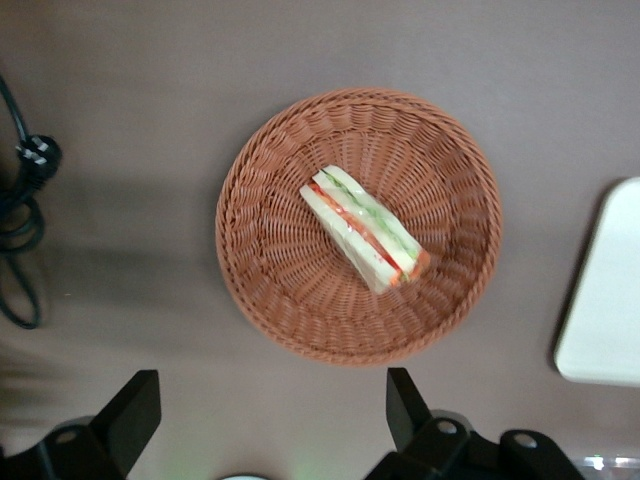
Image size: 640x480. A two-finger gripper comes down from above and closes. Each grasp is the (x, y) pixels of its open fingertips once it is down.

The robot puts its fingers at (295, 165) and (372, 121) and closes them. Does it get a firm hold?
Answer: No

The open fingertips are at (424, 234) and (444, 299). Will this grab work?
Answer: No

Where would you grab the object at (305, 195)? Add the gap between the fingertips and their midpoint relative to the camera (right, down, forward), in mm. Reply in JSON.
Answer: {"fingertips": [[355, 276], [418, 222]], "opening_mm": 74, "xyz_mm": [57, 4, 349]}

